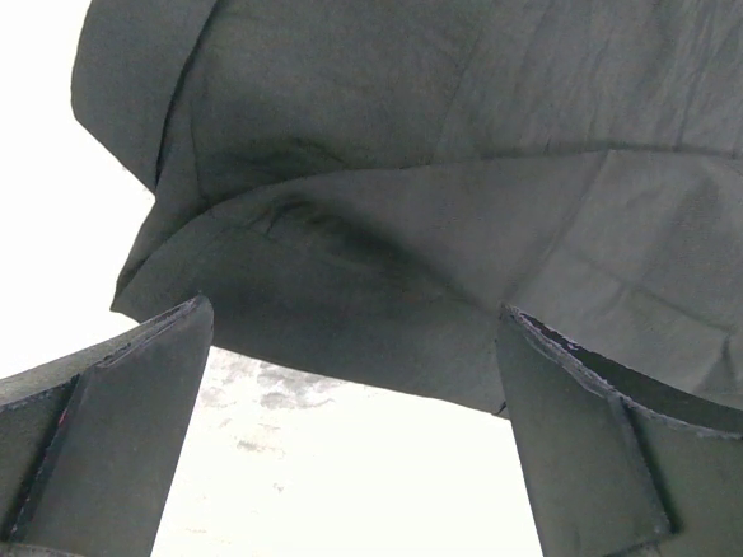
What's the along-axis gap between the gripper tips and the black cloth near [389, 143]?

Approximately 9.9 centimeters

gripper to the black cloth near [389, 143]: go left or go right?

Right

